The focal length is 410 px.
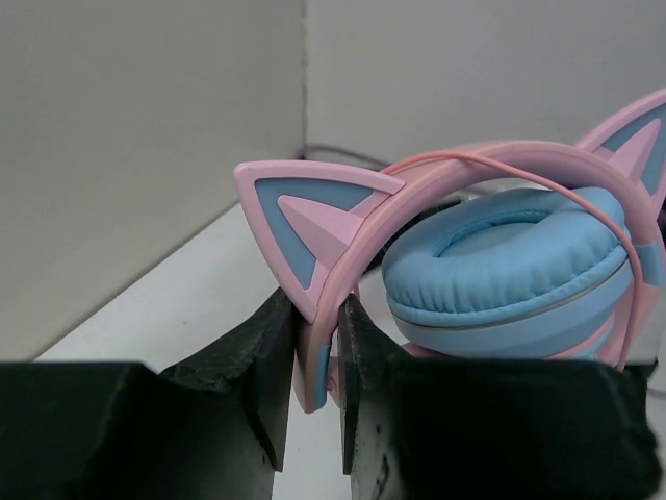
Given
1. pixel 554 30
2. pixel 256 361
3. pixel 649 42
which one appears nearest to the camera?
pixel 256 361

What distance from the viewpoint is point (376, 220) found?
0.124m

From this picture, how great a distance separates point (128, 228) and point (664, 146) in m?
0.743

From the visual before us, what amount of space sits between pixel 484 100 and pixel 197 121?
0.545 m

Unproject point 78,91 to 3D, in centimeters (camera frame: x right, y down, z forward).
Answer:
(-34.0, -21.7, 54.0)

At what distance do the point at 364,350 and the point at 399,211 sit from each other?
0.051 m

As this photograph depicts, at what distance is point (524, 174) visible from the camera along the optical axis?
12.8 cm

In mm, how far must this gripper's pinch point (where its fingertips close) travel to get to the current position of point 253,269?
704

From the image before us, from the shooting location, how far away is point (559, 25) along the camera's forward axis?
2.122 feet

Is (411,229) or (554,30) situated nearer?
(411,229)

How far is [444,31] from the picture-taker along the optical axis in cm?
74.3

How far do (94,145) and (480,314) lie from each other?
0.639 m

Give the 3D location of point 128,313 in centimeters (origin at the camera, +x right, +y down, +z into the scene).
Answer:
(-37.3, 10.8, 74.1)

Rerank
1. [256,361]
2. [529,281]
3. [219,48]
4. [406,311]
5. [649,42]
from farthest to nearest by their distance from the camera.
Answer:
[219,48]
[649,42]
[406,311]
[529,281]
[256,361]

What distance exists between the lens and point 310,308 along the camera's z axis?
0.421 ft

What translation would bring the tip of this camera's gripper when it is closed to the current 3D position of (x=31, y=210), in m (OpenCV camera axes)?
(-0.407, -0.075, 0.404)

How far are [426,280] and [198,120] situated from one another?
0.725m

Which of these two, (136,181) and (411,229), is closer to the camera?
(411,229)

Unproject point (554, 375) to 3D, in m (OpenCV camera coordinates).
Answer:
(0.018, 0.010, 0.034)

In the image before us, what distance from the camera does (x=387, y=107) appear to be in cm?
90.2

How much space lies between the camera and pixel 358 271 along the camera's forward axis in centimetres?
12.7

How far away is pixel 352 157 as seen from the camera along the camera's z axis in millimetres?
1044

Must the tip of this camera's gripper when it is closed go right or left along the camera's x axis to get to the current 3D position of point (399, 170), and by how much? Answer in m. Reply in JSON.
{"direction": "right", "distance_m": 0.028}

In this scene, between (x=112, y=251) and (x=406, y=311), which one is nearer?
(x=406, y=311)

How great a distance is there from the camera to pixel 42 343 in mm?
660

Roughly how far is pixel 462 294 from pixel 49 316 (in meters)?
0.727

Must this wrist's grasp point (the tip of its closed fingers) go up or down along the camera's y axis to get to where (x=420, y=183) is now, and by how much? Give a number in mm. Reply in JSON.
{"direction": "up", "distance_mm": 38}
